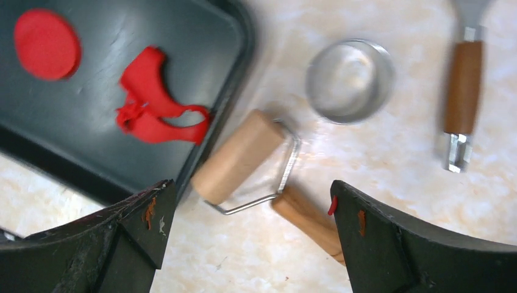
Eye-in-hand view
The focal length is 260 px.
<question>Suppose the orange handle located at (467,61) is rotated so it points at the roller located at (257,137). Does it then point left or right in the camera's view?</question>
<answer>left</answer>
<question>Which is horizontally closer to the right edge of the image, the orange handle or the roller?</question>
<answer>the orange handle</answer>
